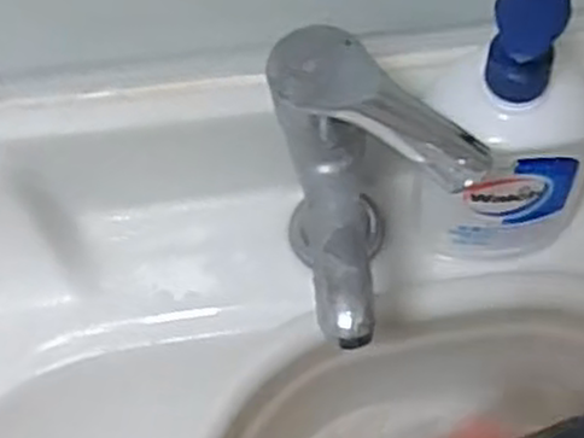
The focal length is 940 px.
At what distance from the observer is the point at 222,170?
22.51 inches

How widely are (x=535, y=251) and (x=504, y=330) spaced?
0.212ft

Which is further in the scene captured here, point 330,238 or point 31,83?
point 31,83

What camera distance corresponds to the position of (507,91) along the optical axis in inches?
17.03

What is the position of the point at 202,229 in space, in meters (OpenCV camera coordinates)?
(-0.054, 0.007, 0.574)

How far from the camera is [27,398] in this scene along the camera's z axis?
57.1 cm

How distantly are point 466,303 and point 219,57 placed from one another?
0.640 feet

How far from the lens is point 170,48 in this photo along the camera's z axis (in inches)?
20.56

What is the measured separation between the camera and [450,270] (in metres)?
0.568

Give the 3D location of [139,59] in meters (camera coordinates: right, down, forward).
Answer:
(-0.083, -0.087, 0.522)

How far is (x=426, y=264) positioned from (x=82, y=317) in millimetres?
208

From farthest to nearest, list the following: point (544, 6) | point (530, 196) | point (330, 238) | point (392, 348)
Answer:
point (392, 348) > point (530, 196) > point (330, 238) > point (544, 6)

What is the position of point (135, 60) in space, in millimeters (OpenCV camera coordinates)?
(-85, -86, 522)

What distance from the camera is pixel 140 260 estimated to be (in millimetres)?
573

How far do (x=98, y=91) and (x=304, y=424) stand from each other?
0.741ft

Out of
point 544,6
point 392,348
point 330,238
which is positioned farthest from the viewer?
point 392,348

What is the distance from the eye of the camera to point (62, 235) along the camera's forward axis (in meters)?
0.568

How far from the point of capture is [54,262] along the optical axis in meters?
0.568

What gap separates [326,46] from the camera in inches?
16.74

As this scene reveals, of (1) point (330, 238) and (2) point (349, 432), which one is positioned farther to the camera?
(2) point (349, 432)

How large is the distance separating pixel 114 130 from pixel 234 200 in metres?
0.082

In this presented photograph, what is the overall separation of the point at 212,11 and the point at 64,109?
10.3 centimetres

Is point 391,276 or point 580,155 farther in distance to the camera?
point 391,276
